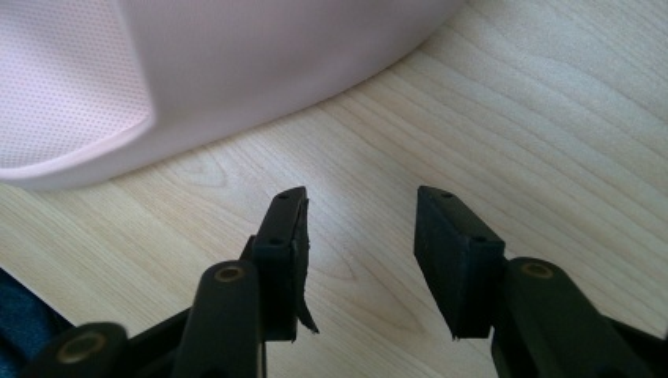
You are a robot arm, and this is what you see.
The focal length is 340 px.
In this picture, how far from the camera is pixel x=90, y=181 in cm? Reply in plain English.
Roughly 16.3 cm.

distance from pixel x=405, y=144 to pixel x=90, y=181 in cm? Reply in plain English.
Somewhere around 14.9 cm.

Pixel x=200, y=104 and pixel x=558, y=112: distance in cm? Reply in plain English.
That's roughly 14.1 cm.

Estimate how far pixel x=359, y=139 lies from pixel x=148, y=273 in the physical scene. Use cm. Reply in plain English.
Around 12.7 cm, point to point.

